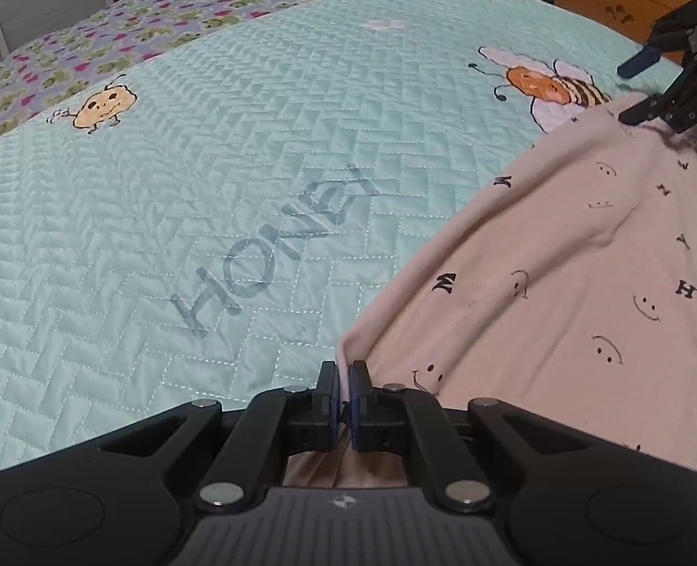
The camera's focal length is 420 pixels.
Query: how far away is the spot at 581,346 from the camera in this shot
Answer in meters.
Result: Approximately 0.151 meters.
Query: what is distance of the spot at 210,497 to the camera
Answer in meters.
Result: Approximately 0.056 meters.
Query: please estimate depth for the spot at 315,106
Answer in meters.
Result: Approximately 0.286 meters.
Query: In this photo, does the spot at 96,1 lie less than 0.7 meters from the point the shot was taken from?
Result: No.
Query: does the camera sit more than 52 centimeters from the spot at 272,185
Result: No.
